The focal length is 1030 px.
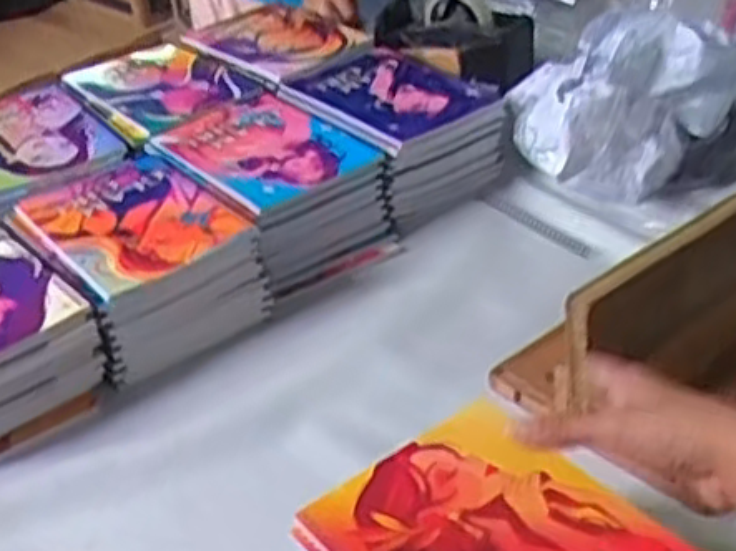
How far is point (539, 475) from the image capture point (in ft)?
1.935

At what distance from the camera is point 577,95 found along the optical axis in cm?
98.2

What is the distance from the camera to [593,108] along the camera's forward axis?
38.30 inches

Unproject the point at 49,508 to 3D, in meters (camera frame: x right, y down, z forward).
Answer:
(-0.229, 0.168, 0.740)

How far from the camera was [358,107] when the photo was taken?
1044mm

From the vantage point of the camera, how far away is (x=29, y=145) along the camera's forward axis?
3.368 feet

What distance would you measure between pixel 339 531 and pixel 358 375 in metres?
0.285

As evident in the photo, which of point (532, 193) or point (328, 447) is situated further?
point (532, 193)

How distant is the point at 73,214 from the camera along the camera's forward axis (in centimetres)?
91.4

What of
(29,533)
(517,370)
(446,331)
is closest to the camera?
(29,533)

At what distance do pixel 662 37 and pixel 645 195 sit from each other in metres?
0.150

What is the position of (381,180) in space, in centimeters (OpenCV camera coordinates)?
(1.3, -9.0, 97.3)

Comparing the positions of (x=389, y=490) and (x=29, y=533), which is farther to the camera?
(x=29, y=533)

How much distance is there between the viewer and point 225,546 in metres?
0.710

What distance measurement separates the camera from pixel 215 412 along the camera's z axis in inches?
31.58

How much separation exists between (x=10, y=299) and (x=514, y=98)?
52.9 cm

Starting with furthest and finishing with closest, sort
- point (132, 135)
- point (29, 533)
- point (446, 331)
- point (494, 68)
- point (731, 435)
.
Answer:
point (494, 68) → point (132, 135) → point (446, 331) → point (29, 533) → point (731, 435)

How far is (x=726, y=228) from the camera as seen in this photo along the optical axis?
761mm

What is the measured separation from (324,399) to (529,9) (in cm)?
84.9

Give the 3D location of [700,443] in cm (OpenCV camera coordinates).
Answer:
(16.0, 8.1, 49.9)

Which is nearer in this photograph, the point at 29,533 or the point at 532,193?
the point at 29,533

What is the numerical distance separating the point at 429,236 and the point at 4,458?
430 mm

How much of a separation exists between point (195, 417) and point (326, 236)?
8.90 inches
